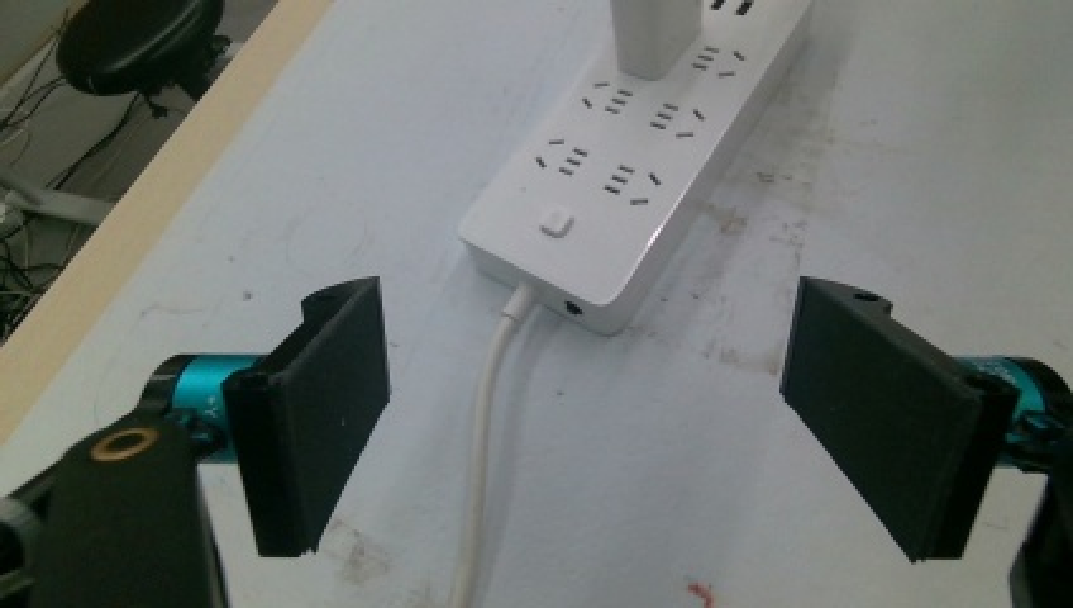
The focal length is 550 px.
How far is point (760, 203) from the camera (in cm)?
26.1
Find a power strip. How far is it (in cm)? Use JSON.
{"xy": [578, 219], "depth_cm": 24.3}
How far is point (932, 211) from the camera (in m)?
0.240
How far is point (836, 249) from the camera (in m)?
0.242
